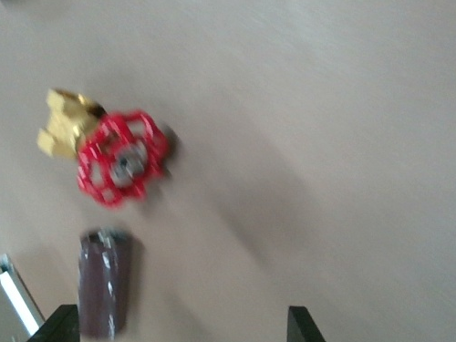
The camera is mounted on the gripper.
To slide the capacitor toward the centre of the photo, which side of it should you push on, left or right?
=> left
Suppose a robot must pull the red-handled brass valve, not push it, so it ends up further off-centre in the image. Which side of the red-handled brass valve should the gripper hold, right or left?
=> left
